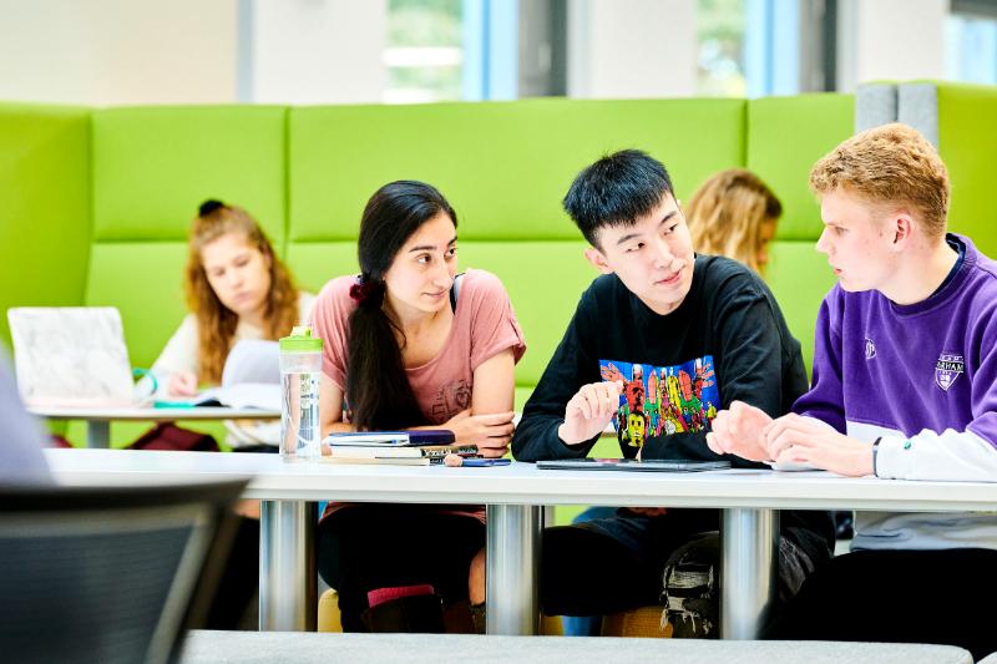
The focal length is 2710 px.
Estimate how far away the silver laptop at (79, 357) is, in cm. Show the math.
Edges: (14, 358), (129, 358)
True span ≈ 29.0 cm
Span in the image = 129 − 14 = 115 px
Distance from the camera = focal length × true span ÷ span in the image = 2710 × 29.0 ÷ 115 = 683.4 cm
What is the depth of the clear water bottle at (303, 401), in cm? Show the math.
Edges: (300, 325), (300, 459)
True span ≈ 19.3 cm
Span in the image = 459 − 325 = 134 px
Distance from the camera = focal length × true span ÷ span in the image = 2710 × 19.3 ÷ 134 = 390.3 cm
